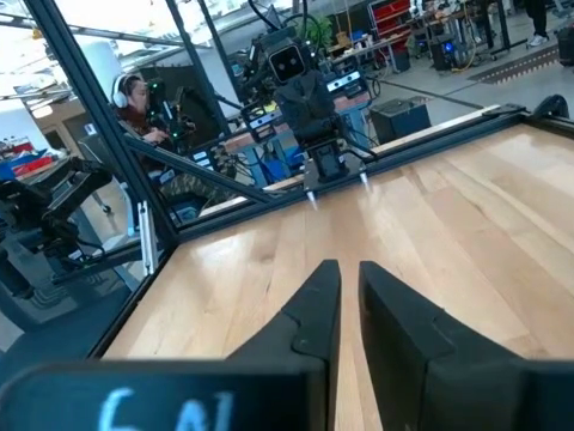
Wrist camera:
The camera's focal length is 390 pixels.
i need the depth for the point at x=63, y=184
A rough figure will do.
Answer:
891 millimetres
i need the depth for the point at x=130, y=90
A rough figure will do.
Answer:
2088 millimetres
i need the depth for the point at x=499, y=392
A rough figure will do.
Answer:
41 millimetres
i need the depth for the point at x=371, y=216
A rough figure will do.
Answer:
585 millimetres
i need the depth for the point at x=130, y=93
A rough figure will do.
Answer:
2089 millimetres
i need the depth for the point at x=237, y=280
A rough figure will do.
Answer:
566 millimetres
How far away from the viewer does the point at x=6, y=363 sit? A rough figure will do.
Answer:
1557 millimetres
